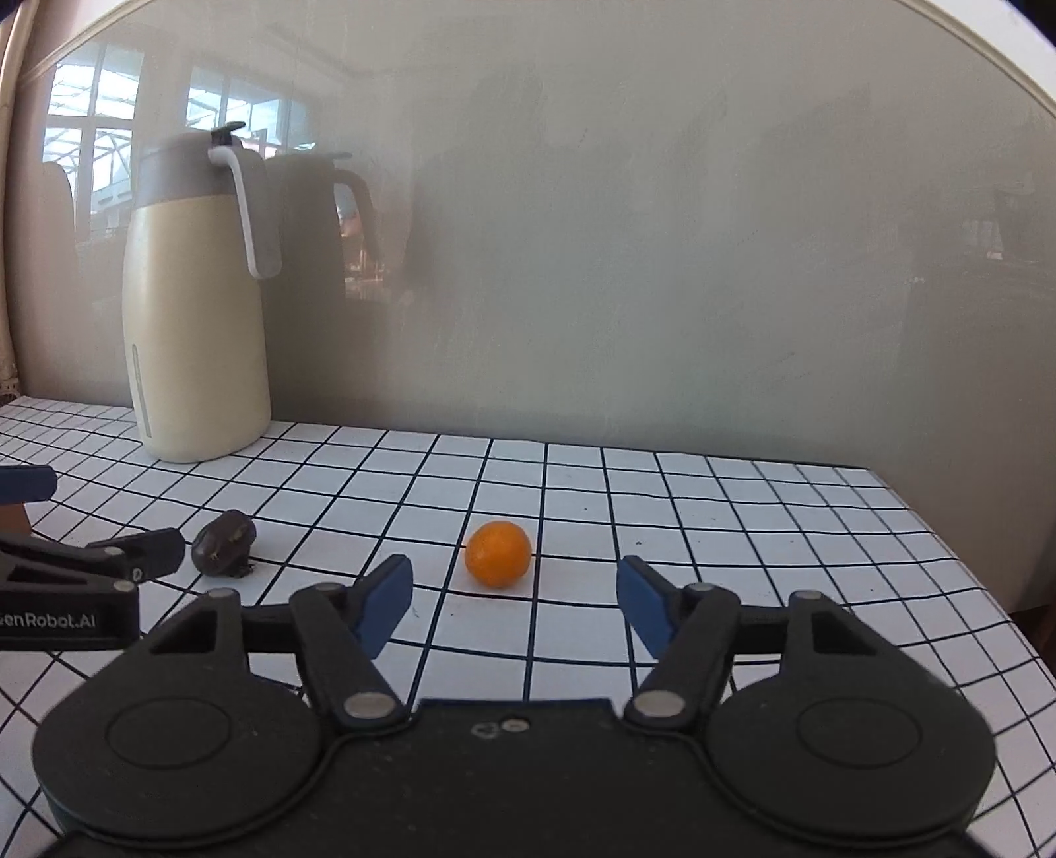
(1) Need the closer of the cream thermos jug at 203,230 and the small orange fruit to the camera.
Solution: the small orange fruit
(2) Straight-line distance, the small orange fruit at 500,549 to the cream thermos jug at 203,230? Report lengths in cm.
Solution: roughly 31.7 centimeters
(3) Give me the width of the small orange fruit, please. Report lengths in cm.
Solution: roughly 3.4 centimeters
